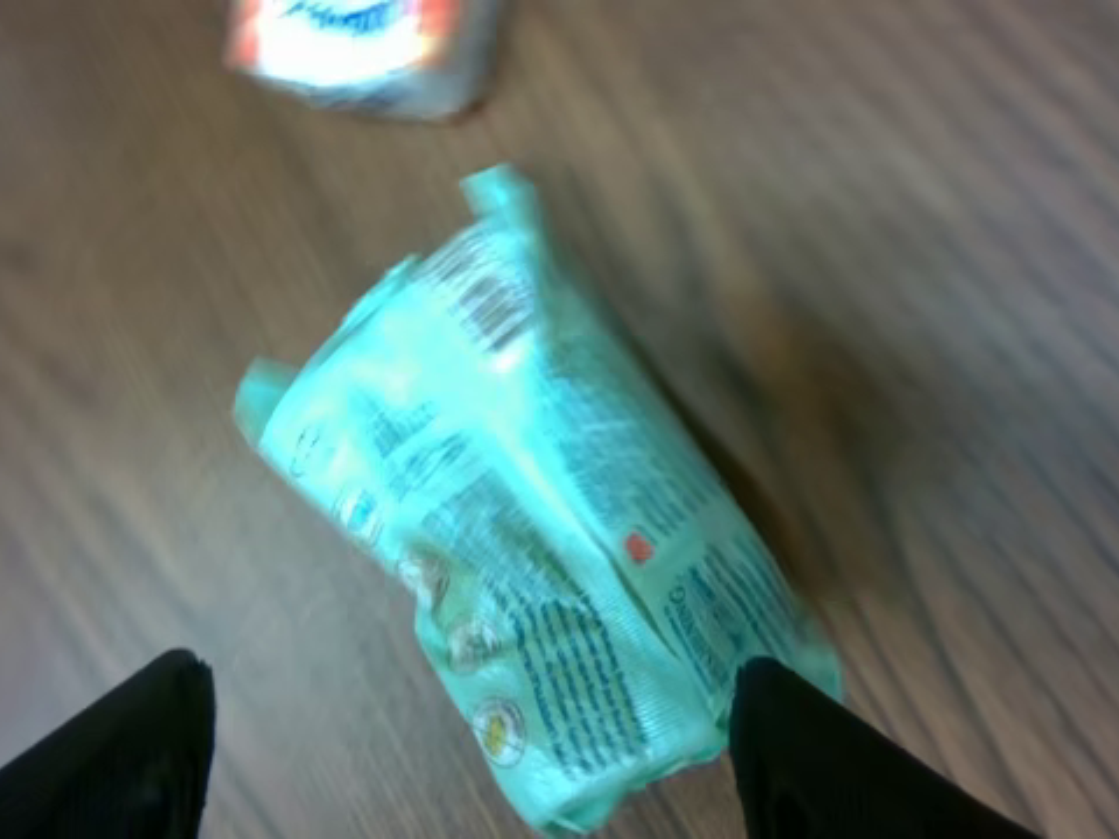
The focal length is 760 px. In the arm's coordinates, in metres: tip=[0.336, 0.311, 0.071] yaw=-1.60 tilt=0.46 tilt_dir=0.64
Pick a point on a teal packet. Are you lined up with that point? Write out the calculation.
Teal packet: at (474, 429)
Where the gripper would land: (570, 580)
Error right in the picture ≈ -0.021 m
Error up in the picture ≈ 0.027 m
Picture right, in the arm's axes = (cos(yaw), sin(yaw)) = (cos(-1.60), sin(-1.60)) = (-0.029, -1.000)
Picture up, in the arm's axes = (-sin(yaw), cos(yaw)) = (1.000, -0.029)
Move = error right * picture right + error up * picture up = -0.021 * (-0.029, -1.000) + 0.027 * (1.000, -0.029) = (0.028, 0.020) m
Goal = tip + move = (0.336, 0.311) + (0.028, 0.020) = (0.364, 0.331) m
Distance to move = sqrt(0.028^2 + 0.020^2) = 0.034 m
Lined up (within 0.02 m)? 0.034 >= 0.02, so no
